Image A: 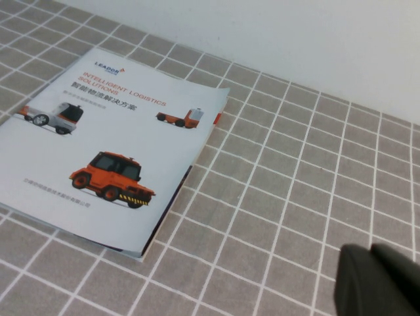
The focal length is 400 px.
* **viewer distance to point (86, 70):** 534 mm.
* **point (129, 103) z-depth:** 510 mm.
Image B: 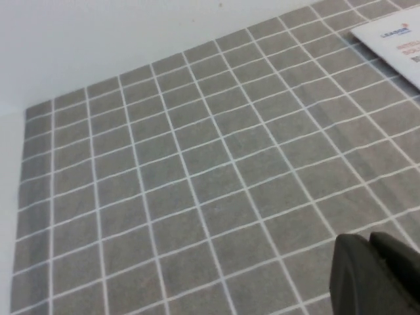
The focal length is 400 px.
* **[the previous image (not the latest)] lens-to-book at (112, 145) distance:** 450 mm.
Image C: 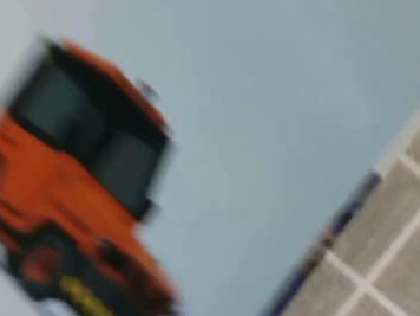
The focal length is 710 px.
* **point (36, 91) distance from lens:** 237 mm.
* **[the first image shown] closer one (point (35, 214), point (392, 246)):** Point (35, 214).
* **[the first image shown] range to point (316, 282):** 389 mm.
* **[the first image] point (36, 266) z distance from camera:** 337 mm.
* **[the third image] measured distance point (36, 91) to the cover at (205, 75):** 55 mm.
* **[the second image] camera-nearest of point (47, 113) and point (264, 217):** Point (264, 217).
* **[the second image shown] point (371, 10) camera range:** 558 mm.
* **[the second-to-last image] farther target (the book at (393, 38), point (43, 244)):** The book at (393, 38).
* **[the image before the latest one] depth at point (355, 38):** 516 mm.
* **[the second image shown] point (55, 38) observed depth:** 505 mm.
